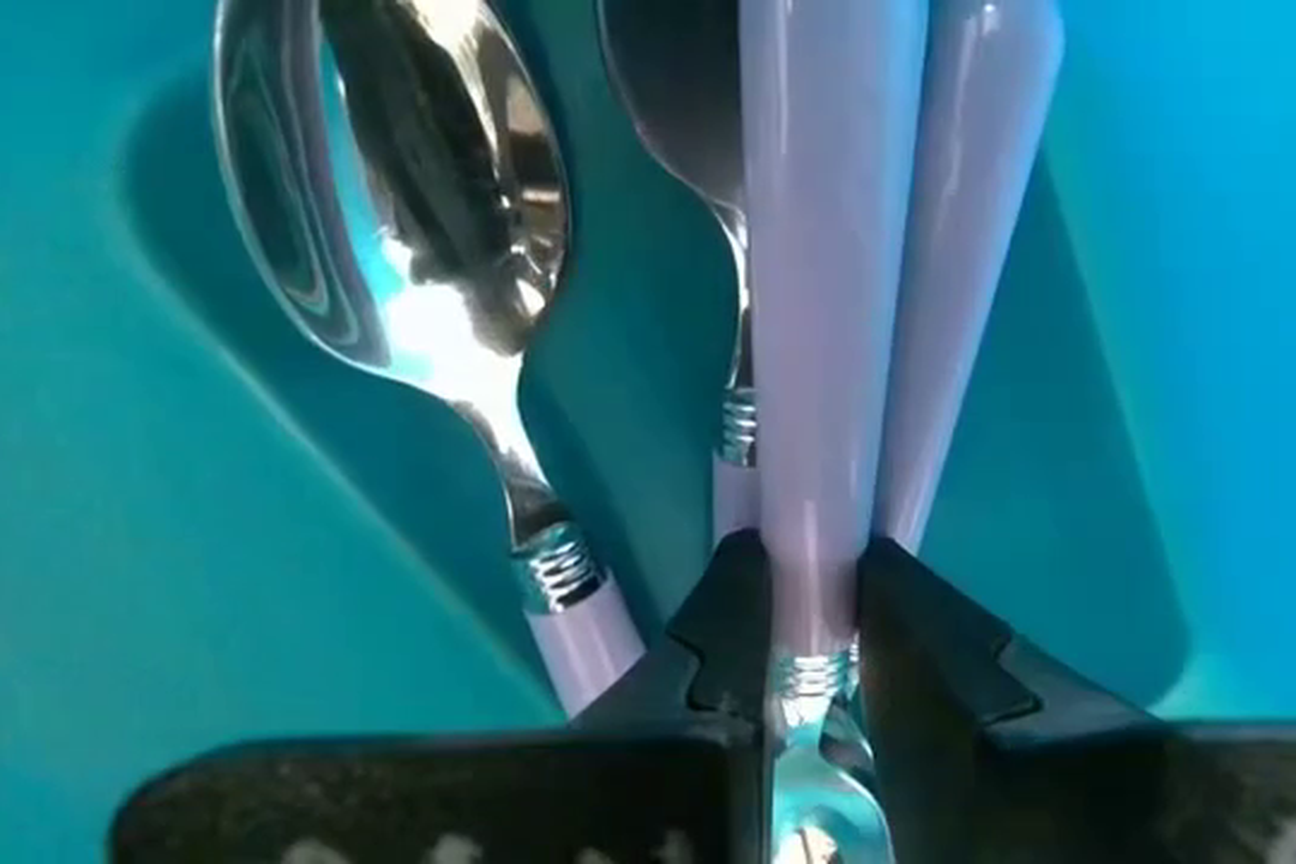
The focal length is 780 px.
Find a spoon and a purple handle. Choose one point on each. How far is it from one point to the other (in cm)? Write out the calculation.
Spoon: at (402, 214), depth ≈ 9.2 cm
Purple handle: at (589, 644), depth ≈ 11.9 cm
Gap in the image plane ≈ 6.1 cm
Depth gap = 11.9 - 9.2 = 2.7 cm
Straight-line distance = sqrt(gap in the image plane^2 + depth gap^2) = sqrt(6.1^2 + 2.7^2) = 6.7 cm
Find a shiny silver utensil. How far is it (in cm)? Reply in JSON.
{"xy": [685, 63], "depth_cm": 8.2}
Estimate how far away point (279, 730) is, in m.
0.135
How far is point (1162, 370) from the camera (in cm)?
11.7
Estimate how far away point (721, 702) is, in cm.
6.1
